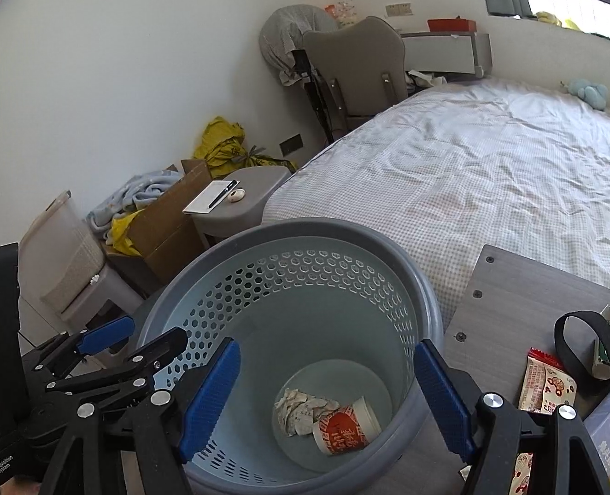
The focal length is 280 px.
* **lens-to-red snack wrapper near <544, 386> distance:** 10.8 centimetres
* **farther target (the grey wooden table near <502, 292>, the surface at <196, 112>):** the surface at <196, 112>
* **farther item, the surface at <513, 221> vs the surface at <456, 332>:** the surface at <513, 221>
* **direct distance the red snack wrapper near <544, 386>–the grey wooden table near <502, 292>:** 9.3 centimetres
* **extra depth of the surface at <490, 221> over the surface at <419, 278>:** 17.7 centimetres
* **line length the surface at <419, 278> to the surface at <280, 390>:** 32.3 centimetres
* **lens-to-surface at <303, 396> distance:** 37.5 centimetres
